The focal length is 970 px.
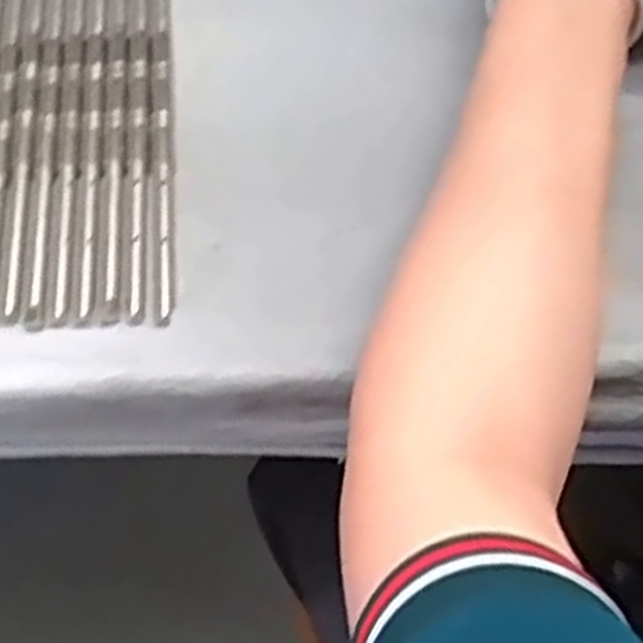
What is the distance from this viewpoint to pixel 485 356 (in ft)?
1.090

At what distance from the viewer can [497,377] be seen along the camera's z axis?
1.086 feet

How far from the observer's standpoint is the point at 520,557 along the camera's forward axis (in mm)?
270

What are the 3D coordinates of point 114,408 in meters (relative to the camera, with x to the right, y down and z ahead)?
(-0.082, 0.034, 0.374)

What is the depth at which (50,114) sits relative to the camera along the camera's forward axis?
414 millimetres

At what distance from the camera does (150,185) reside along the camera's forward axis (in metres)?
0.402

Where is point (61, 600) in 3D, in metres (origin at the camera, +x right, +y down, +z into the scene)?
(-0.293, 0.313, 1.066)

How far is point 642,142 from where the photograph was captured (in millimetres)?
414

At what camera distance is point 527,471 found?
0.317 m

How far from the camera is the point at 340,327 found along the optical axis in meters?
0.382

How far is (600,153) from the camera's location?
362 millimetres
